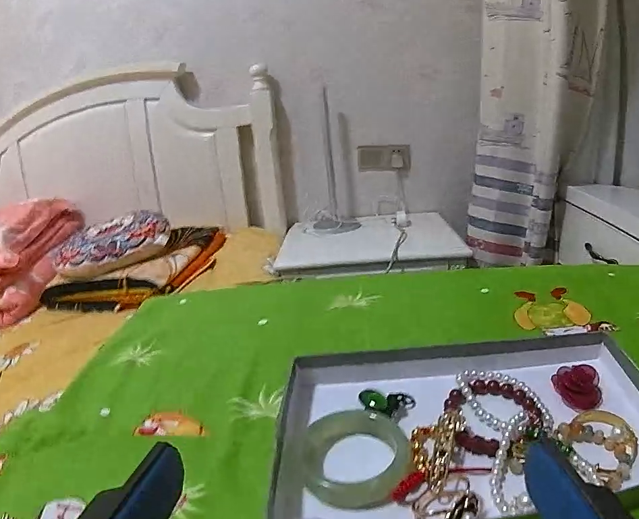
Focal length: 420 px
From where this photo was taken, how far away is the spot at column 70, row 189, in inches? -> 55.7
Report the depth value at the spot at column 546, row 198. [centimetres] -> 86.0
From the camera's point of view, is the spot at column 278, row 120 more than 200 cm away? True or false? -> False
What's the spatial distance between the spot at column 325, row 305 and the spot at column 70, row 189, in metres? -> 1.390
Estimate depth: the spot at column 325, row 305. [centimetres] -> 50.2
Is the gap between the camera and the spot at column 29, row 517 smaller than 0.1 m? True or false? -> False
